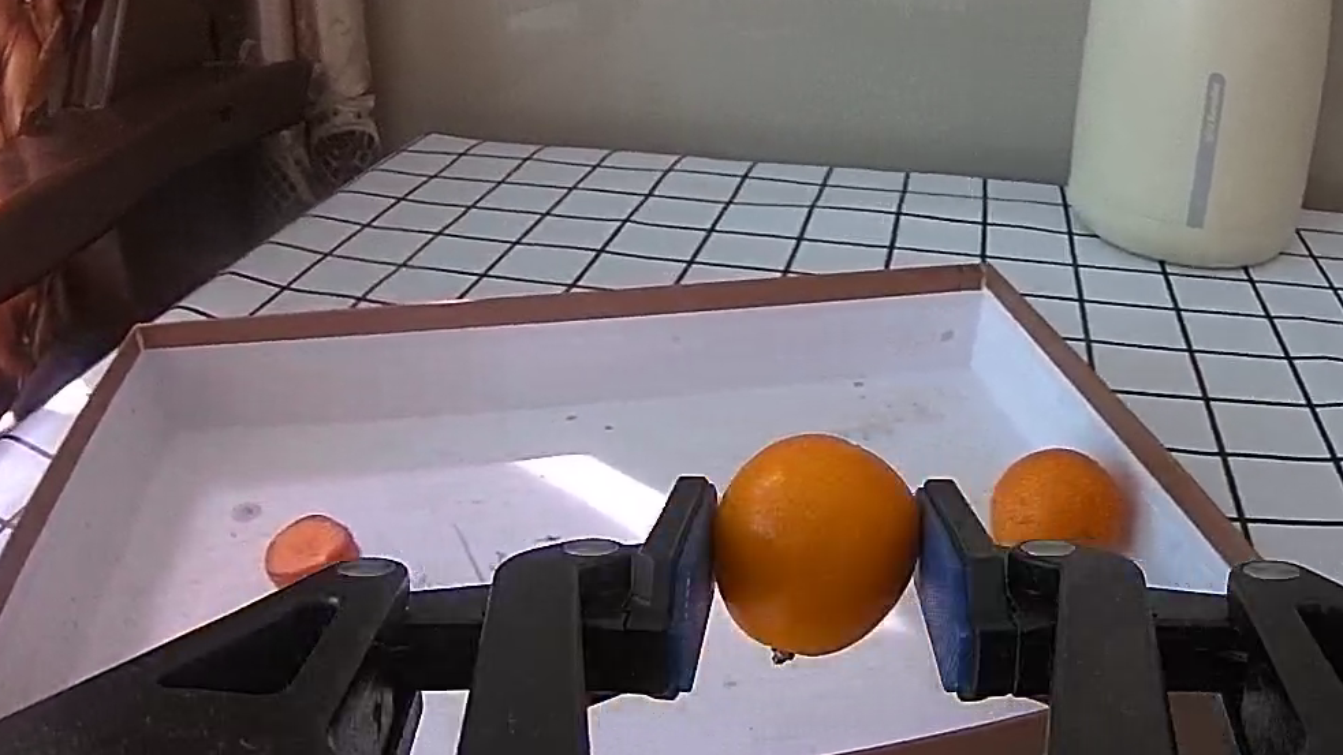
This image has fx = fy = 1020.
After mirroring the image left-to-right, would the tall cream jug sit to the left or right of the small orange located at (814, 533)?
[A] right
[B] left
[B] left
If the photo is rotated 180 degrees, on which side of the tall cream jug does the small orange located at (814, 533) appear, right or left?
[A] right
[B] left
[A] right
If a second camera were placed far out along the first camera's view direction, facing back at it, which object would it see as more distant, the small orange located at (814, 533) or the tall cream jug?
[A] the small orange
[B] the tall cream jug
[A] the small orange
